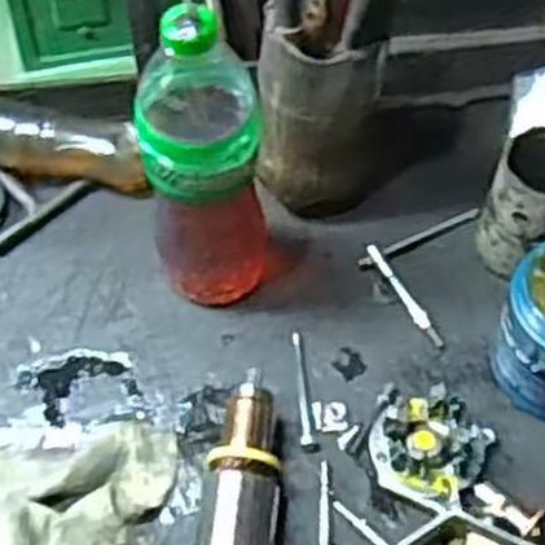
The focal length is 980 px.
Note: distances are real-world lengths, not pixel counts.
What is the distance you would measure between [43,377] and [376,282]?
25.8cm

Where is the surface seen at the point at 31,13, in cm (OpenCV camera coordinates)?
(-22.2, -23.8, 87.5)

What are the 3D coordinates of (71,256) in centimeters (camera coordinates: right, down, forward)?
(-15.9, -1.2, 77.6)

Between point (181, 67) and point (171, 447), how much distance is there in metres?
0.270

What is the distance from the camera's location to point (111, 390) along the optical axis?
720 millimetres

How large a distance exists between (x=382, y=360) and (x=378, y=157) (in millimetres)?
169

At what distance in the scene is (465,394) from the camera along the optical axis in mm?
722

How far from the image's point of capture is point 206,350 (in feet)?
2.418

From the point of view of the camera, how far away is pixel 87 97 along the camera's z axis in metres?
0.824

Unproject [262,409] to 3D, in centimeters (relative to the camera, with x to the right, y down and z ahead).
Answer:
(-0.8, 9.0, 66.9)

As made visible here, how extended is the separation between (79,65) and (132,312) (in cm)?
29.5

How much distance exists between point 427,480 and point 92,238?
314 mm

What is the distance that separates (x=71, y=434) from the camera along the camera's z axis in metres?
0.702

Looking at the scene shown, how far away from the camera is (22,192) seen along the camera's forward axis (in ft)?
2.604

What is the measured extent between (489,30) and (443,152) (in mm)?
144

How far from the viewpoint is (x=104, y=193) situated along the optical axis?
801mm

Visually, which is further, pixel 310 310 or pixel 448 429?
pixel 310 310

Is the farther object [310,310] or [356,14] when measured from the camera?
[310,310]

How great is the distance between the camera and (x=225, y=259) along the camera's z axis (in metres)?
0.701

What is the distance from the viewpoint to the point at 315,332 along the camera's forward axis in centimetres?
73.9
